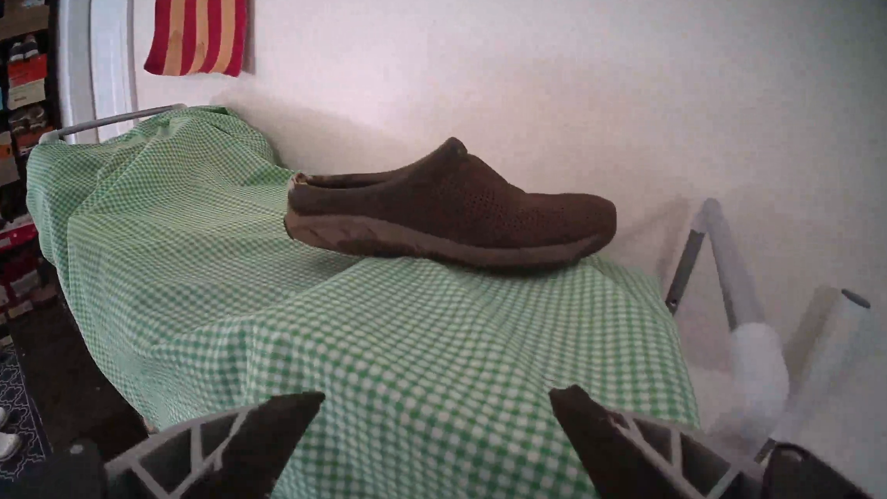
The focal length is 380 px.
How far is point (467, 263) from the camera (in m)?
0.27
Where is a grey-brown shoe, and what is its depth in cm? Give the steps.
Location: (444, 208)
Edge pixels: (291, 184), (615, 218)
Apparent size = √((615 - 291)² + (218 - 184)²) = 326 px
Real size ≈ 24.4 cm
Depth = focal length × real size / apparent size = 380 × 24.4 / 326 = 28.4 cm
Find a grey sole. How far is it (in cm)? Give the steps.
Location: (354, 235)
Edge pixels: (287, 231), (587, 255)
Apparent size = √((587 - 287)² + (255 - 231)²) = 301 px
Real size ≈ 22.7 cm
Depth = focal length × real size / apparent size = 380 × 22.7 / 301 = 28.7 cm
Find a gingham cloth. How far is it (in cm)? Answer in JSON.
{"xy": [437, 465], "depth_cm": 13.6}
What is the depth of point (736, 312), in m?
0.12
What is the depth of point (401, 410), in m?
0.14
